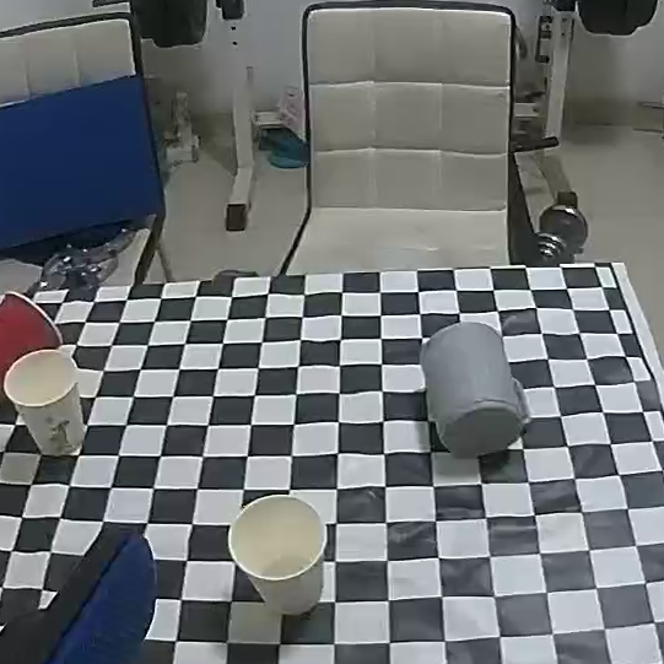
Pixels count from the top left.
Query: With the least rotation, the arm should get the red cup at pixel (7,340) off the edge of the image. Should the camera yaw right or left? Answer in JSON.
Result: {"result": "right"}
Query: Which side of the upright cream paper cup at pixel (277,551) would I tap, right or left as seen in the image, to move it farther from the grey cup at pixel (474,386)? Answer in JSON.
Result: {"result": "right"}
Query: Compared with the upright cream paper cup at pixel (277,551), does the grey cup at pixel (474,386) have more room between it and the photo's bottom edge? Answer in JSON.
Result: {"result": "yes"}
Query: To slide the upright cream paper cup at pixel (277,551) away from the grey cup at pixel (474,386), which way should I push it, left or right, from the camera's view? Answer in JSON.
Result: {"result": "left"}
